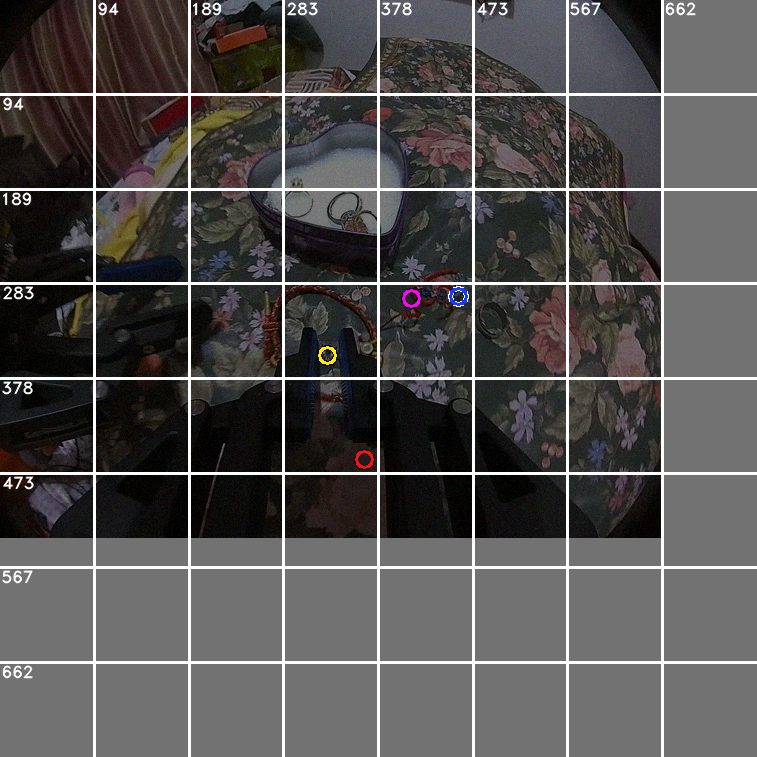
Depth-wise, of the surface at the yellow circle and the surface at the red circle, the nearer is the surface at the red circle.
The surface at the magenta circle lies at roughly 5.3 inches from the camera.
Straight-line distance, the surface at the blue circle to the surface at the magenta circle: 1.2 inches.
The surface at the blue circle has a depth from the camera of 5.3 inches.
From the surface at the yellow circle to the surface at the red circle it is 2.2 inches.
